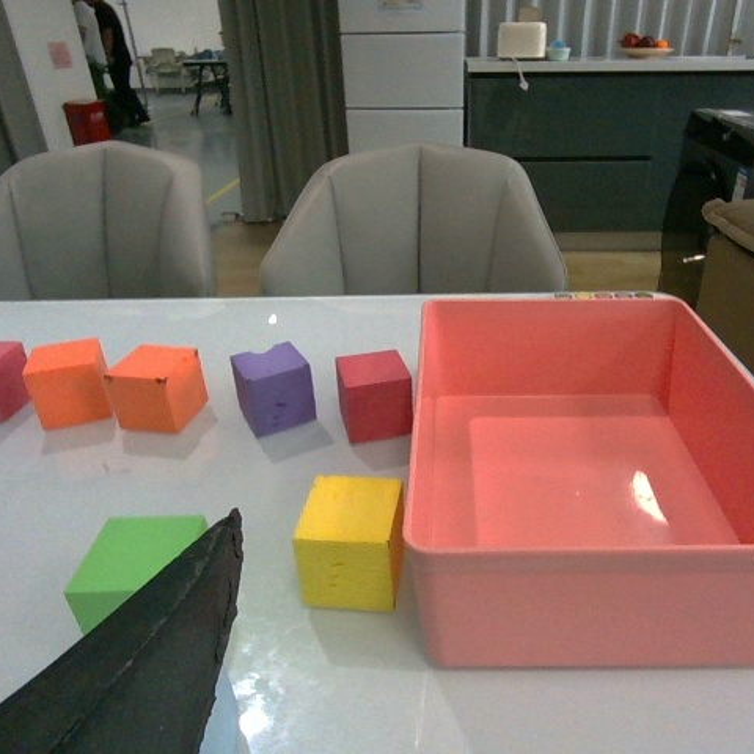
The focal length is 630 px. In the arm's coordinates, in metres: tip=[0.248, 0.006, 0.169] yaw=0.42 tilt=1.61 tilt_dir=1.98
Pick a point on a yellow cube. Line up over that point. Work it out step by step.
Yellow cube: pixel (349, 539)
Spot straight below the gripper: below the picture
Offset right in the picture ≈ -0.059 m
Offset up in the picture ≈ 0.211 m
Picture right, in the arm's axes = (cos(yaw), sin(yaw)) = (cos(0.42), sin(0.42)) = (0.913, 0.408)
Picture up, in the arm's axes = (-sin(yaw), cos(yaw)) = (-0.408, 0.913)
Move = offset right · picture right + offset up · picture up = -0.059 · (0.913, 0.408) + 0.211 · (-0.408, 0.913) = (-0.140, 0.169) m
Target = tip + move = (0.248, 0.006) + (-0.140, 0.169) = (0.108, 0.175) m
Length of the move = √((-0.140)² + 0.169²) = 0.219 m
Lined up to begin with (within 0.02 m)? 0.219 ≥ 0.02, so no
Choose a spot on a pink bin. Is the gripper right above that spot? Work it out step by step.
Pink bin: pixel (597, 603)
Spot straight below the gripper: below the picture
Offset right in the picture ≈ 0.078 m
Offset up in the picture ≈ 0.161 m
Picture right, in the arm's axes = (cos(yaw), sin(yaw)) = (cos(0.42), sin(0.42)) = (0.913, 0.408)
Picture up, in the arm's axes = (-sin(yaw), cos(yaw)) = (-0.408, 0.913)
Move = offset right · picture right + offset up · picture up = 0.078 · (0.913, 0.408) + 0.161 · (-0.408, 0.913) = (0.006, 0.179) m
Target = tip + move = (0.248, 0.006) + (0.006, 0.179) = (0.254, 0.185) m
Length of the move = √(0.006² + 0.179²) = 0.179 m
Lined up (within 0.02 m)? 0.179 ≥ 0.02, so no
